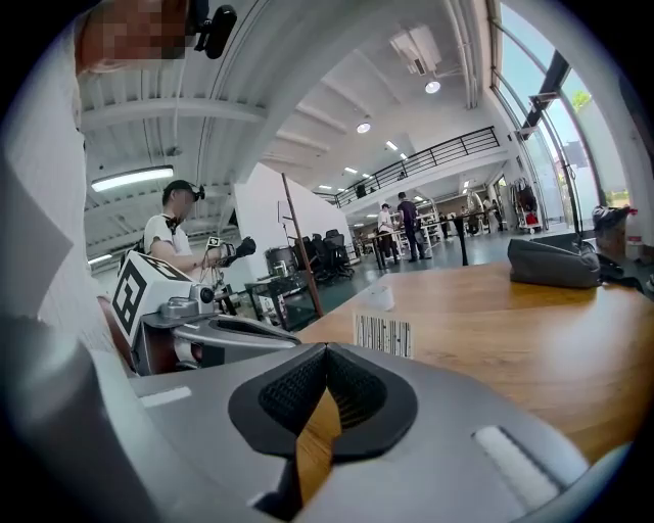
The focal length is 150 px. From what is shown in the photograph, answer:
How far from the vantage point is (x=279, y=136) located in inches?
170.32

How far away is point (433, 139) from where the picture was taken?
392.8 centimetres

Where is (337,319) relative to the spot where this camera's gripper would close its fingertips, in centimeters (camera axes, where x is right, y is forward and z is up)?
(4.4, 40.8, -13.7)

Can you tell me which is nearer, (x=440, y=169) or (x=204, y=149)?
(x=204, y=149)

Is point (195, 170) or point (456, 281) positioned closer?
point (456, 281)

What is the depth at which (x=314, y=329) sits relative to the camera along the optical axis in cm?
48.0

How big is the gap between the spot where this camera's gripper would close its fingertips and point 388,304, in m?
0.427

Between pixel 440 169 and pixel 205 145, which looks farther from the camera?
pixel 440 169

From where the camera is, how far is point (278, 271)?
1968 mm

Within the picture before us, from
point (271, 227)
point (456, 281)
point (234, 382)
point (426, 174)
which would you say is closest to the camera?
point (234, 382)

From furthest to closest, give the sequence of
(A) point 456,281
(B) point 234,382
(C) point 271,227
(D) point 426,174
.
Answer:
(D) point 426,174
(C) point 271,227
(A) point 456,281
(B) point 234,382

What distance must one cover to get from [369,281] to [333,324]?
2.320 m

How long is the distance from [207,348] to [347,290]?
2468 mm

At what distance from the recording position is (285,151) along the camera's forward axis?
502.7cm

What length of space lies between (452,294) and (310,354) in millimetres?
531

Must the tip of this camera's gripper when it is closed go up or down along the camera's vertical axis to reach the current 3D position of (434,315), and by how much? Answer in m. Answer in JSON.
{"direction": "down", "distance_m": 0.083}

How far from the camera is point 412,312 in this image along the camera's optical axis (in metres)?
0.409

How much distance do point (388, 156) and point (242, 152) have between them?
5.820m

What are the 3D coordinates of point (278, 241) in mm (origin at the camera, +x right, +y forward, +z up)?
(-992, 3041, 463)

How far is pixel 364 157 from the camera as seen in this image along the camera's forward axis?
5377 millimetres

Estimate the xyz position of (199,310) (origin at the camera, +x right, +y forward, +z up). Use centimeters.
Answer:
(-12.7, 12.4, -4.6)

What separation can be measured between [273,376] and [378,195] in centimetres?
658.0

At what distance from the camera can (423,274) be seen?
0.710m

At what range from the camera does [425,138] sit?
408.6 centimetres

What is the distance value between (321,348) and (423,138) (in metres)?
7.088

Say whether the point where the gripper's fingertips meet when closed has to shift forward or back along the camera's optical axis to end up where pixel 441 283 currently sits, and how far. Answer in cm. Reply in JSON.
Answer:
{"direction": "forward", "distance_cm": 42.0}

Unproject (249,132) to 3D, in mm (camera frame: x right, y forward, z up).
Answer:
(-997, 1503, 1708)
